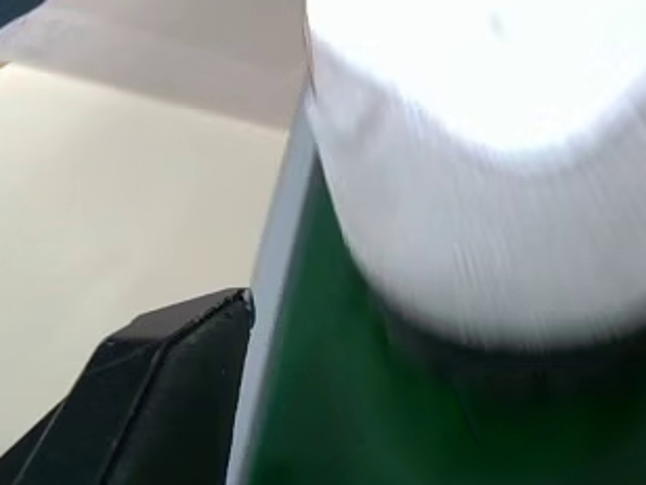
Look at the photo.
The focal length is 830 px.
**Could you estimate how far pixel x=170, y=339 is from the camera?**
82 mm

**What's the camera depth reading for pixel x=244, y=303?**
101 mm

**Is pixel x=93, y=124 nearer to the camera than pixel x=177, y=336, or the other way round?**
pixel x=177, y=336

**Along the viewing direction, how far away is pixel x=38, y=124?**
294 mm

